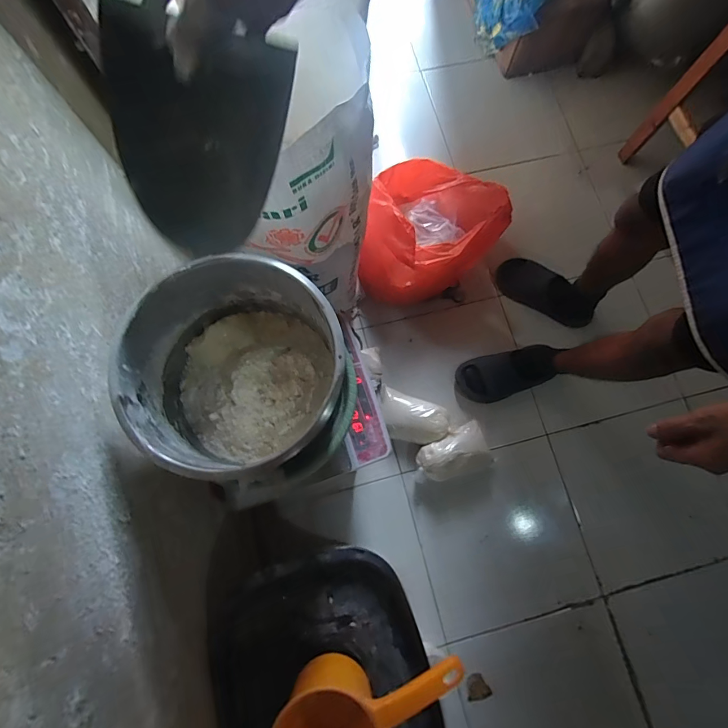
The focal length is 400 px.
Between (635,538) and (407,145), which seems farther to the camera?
(407,145)

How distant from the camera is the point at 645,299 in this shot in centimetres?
116.5

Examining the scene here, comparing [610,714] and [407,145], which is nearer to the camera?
[610,714]

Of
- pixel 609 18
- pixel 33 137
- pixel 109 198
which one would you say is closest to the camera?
pixel 33 137

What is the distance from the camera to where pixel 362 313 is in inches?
42.36

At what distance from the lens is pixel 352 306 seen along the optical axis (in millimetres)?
1073

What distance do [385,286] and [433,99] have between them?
788mm

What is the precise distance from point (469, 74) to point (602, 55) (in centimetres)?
41.8

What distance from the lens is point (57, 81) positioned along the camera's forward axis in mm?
594

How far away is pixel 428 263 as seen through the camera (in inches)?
38.16

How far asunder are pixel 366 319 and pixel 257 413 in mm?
550

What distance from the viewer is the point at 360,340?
107.0 cm

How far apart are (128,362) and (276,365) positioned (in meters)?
0.188

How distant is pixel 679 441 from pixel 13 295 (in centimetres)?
71.5

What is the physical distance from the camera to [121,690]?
40.8 centimetres

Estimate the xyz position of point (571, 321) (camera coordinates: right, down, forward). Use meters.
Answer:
(0.545, -0.112, 1.047)

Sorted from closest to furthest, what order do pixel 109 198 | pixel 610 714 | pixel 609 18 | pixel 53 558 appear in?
pixel 53 558
pixel 109 198
pixel 610 714
pixel 609 18

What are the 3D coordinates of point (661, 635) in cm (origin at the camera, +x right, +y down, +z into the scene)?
(106.3, 97.0, 142.6)

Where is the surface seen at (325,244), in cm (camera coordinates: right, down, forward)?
(-6.9, -21.3, 71.0)

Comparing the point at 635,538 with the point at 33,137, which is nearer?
the point at 33,137

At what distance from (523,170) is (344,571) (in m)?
1.232

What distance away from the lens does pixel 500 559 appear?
39.93 inches

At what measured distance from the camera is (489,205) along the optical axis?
1046 mm
